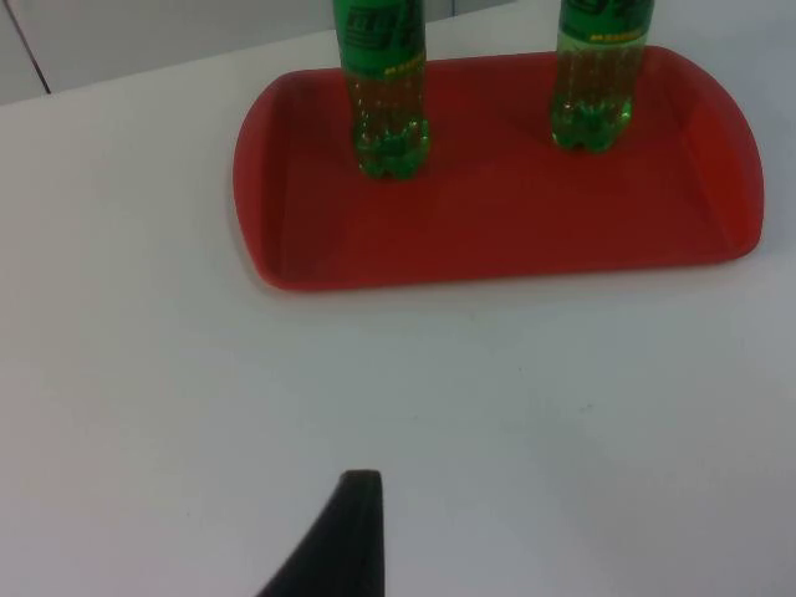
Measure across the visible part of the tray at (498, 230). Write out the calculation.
Actual span ≈ 37.9 cm
Edge pixels: (232, 185), (756, 150)
Apparent span = √((756 - 232)² + (185 - 150)²) = 525 px
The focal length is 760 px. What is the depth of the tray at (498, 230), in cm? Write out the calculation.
Depth = focal length · actual span / apparent span = 760 · 37.9 / 525 = 54.9 cm
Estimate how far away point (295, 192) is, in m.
0.585
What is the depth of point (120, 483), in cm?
43.7
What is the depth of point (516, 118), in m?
0.629
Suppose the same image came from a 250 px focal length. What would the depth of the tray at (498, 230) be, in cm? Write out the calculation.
Depth = focal length · actual span / apparent span = 250 · 37.9 / 525 = 18.0 cm
